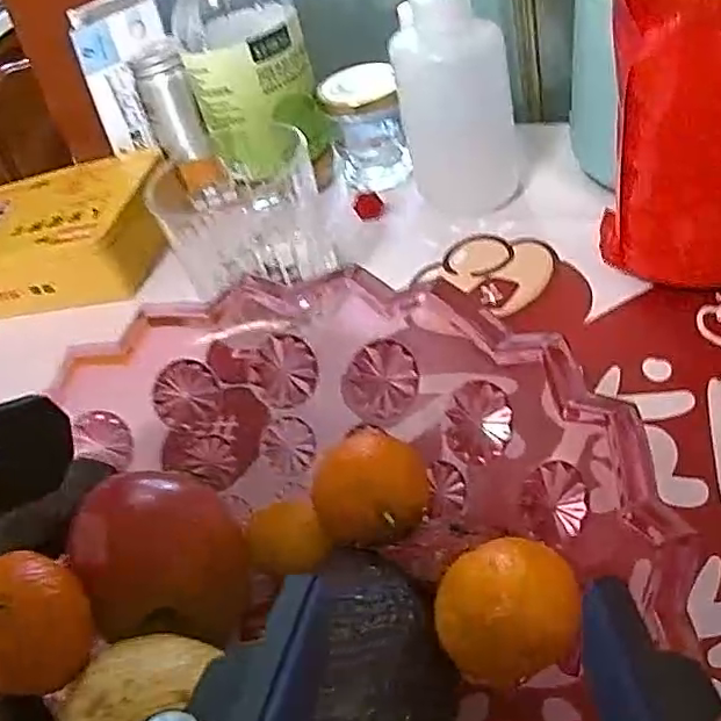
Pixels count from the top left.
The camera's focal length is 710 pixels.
Which is at a greater distance from the camera, the small yellow box at pixel 73,235 or the orange at pixel 505,606?

small yellow box

How far would I have to move to get from the orange at pixel 505,606 to the small yellow box at pixel 73,235 in a straight line? Use metres. A rough figure will do. Leave out the unit.

0.34

Width across the orange at pixel 505,606, please. Use metres. A rough figure will do. Leave out the unit.

0.04

